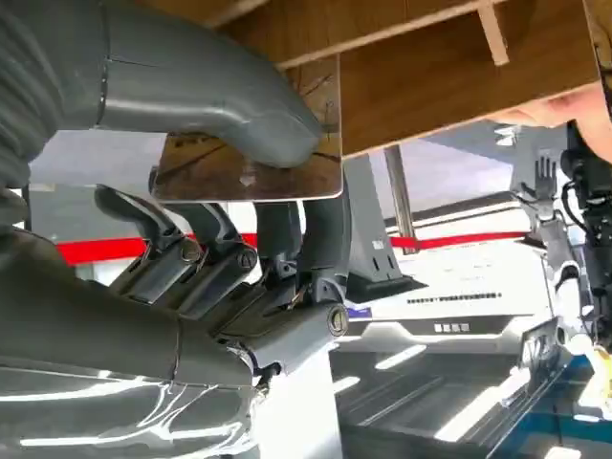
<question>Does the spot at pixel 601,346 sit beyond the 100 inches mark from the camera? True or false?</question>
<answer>false</answer>
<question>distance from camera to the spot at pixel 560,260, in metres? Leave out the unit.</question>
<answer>1.589</answer>
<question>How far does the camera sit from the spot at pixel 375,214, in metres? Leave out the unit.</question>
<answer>1.465</answer>
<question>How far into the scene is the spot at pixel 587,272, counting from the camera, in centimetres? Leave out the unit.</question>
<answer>163.2</answer>
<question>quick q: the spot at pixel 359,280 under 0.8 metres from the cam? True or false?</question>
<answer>false</answer>
